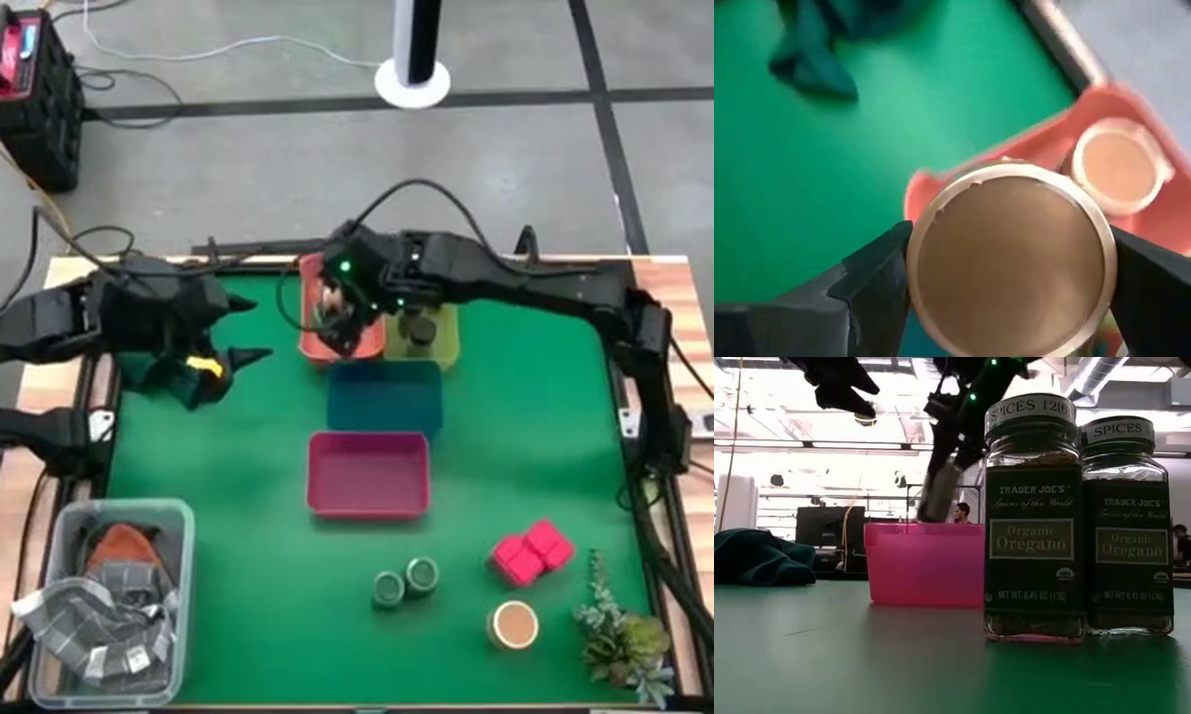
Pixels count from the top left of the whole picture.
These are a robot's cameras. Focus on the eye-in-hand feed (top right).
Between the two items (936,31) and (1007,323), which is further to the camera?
(936,31)

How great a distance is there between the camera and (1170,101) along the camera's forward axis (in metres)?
1.273

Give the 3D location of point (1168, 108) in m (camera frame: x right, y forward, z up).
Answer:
(0.882, 1.264, 0.287)

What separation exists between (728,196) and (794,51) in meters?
0.158

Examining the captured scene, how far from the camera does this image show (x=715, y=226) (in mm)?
299

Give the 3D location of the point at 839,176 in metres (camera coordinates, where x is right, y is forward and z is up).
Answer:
(-0.107, 0.314, 0.001)

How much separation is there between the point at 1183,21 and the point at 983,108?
159.3 cm

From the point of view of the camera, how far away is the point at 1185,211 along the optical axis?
236mm

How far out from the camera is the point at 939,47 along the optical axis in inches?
14.05

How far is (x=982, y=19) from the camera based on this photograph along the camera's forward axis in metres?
0.369

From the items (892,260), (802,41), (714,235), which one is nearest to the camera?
(892,260)

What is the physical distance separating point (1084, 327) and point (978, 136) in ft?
0.844

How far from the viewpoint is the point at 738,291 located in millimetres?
284

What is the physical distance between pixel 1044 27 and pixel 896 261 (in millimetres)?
358

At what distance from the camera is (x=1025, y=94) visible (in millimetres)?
341

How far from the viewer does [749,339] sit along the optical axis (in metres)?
0.038

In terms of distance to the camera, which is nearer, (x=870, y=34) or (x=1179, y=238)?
(x=1179, y=238)
